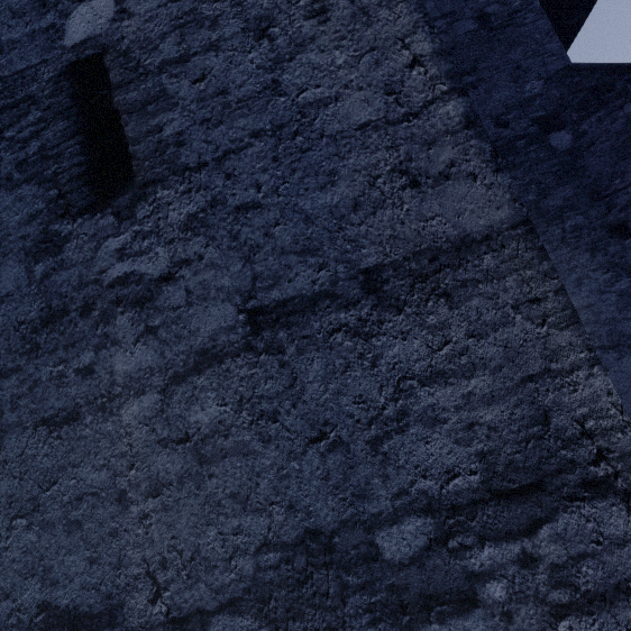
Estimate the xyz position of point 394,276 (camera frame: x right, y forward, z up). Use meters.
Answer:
(0.33, 1.48, 0.16)

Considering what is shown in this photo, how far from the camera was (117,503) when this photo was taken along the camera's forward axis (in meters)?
1.53

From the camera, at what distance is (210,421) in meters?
1.52

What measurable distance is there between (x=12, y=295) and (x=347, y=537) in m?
1.90

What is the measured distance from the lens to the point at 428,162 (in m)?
1.54

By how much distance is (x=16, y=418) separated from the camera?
1.68 m

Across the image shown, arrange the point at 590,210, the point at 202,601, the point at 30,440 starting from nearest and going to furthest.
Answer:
1. the point at 202,601
2. the point at 30,440
3. the point at 590,210

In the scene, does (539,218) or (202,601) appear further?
(539,218)

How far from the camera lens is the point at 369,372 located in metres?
1.44

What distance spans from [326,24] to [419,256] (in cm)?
122

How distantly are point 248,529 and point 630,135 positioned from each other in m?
4.67

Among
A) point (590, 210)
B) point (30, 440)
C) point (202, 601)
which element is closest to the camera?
point (202, 601)

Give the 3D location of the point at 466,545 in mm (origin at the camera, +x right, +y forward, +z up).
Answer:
(554, 1274, -842)

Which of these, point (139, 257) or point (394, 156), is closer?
point (394, 156)

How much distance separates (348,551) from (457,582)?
0.40m

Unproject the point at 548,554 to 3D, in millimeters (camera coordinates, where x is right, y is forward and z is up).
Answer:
(827, 1224, -848)

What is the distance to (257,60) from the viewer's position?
69.7 inches

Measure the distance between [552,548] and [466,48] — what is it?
5015mm

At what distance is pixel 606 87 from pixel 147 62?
421 cm

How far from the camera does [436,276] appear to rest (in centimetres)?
145

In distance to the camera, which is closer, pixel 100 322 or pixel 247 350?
pixel 247 350

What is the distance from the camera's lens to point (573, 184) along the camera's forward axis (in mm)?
3747

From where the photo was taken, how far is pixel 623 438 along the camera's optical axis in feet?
4.08
